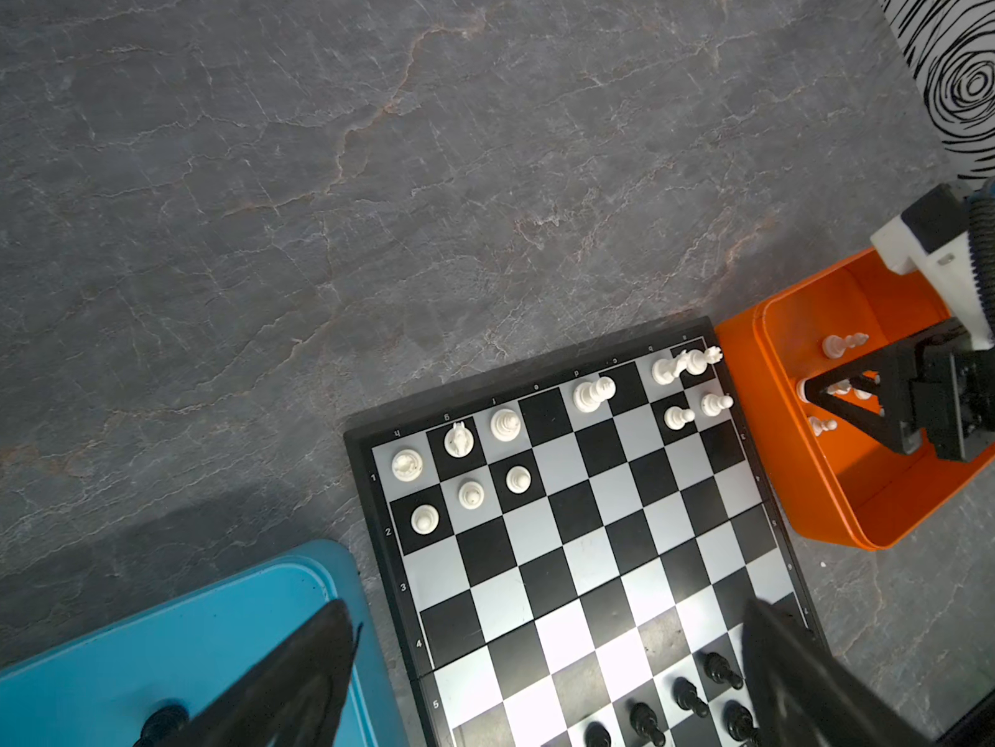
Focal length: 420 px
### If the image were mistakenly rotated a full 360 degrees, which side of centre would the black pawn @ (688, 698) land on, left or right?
Right.

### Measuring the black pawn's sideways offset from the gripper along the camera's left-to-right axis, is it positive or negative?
Positive.

